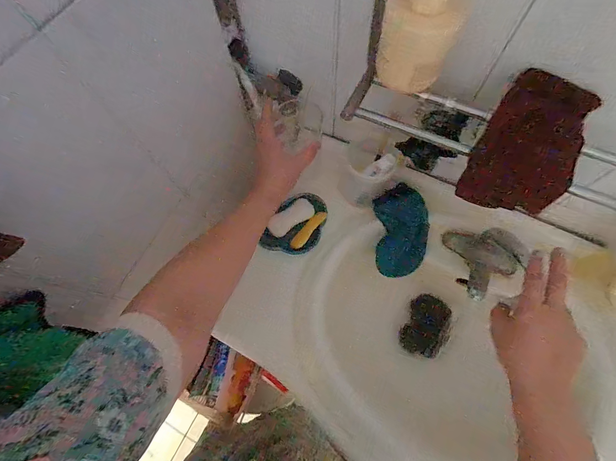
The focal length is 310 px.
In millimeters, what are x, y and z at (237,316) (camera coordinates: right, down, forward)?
(-109, 131, 474)

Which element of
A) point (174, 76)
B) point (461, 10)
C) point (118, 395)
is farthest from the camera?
point (174, 76)

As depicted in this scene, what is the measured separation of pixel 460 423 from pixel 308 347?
0.268 m

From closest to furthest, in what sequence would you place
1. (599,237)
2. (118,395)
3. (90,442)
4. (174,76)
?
(90,442), (118,395), (174,76), (599,237)

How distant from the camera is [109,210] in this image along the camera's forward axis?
426 millimetres

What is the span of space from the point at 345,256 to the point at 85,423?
1.394 feet

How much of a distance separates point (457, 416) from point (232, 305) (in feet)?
1.326

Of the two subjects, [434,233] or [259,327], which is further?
[434,233]

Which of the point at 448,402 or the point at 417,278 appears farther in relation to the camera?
the point at 417,278

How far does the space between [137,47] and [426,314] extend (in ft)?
1.973

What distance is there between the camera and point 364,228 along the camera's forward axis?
22.18 inches

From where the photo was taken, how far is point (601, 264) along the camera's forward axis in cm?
47.7

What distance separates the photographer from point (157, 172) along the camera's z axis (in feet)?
1.553

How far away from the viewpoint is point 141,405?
0.792 feet

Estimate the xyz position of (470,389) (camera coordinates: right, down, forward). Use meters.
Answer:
(0.267, 0.261, 0.509)

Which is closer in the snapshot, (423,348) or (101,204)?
(101,204)

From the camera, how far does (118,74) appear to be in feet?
1.164

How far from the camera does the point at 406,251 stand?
54.0 centimetres

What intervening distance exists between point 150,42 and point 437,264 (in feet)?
1.877

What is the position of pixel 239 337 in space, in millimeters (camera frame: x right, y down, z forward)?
(-104, 161, 467)

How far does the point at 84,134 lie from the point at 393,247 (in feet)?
1.547

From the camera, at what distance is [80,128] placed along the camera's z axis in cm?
35.5

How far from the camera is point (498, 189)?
36.2 centimetres
